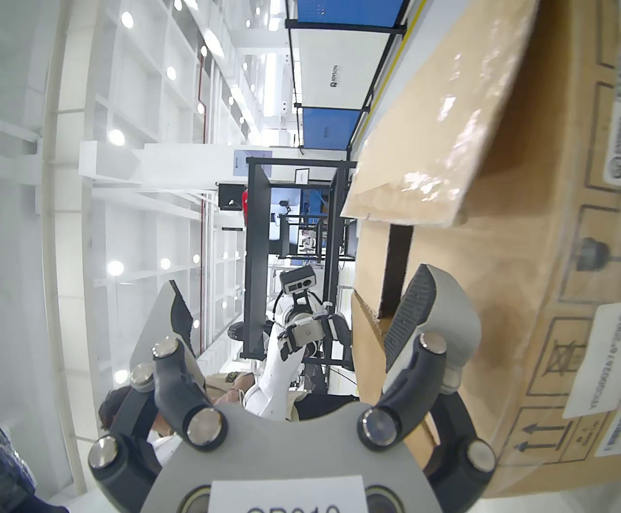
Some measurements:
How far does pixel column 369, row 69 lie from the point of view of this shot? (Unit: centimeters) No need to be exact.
Approx. 258 cm
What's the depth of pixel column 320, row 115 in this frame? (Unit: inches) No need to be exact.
Approx. 139 in
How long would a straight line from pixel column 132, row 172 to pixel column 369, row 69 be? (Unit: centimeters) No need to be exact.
Approx. 370 cm
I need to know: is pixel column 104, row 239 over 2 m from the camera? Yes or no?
Yes
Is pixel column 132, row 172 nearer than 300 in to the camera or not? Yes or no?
Yes
